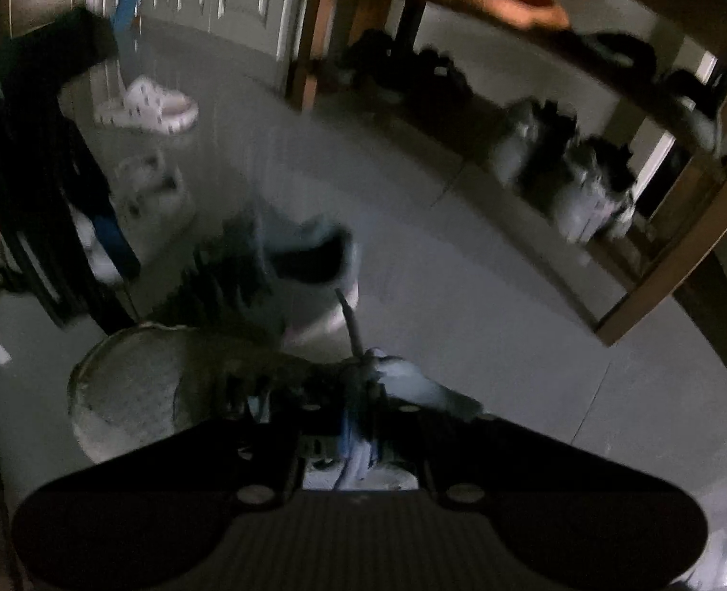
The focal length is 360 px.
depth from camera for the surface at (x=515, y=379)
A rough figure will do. approx. 34 cm
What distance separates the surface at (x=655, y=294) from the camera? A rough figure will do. approx. 32 cm
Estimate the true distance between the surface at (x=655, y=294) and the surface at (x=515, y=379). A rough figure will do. approx. 21 cm
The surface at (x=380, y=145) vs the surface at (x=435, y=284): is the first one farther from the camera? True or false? true
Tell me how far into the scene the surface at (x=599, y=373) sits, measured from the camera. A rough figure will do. approx. 36 cm
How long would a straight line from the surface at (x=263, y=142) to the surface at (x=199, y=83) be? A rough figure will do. approx. 38 cm
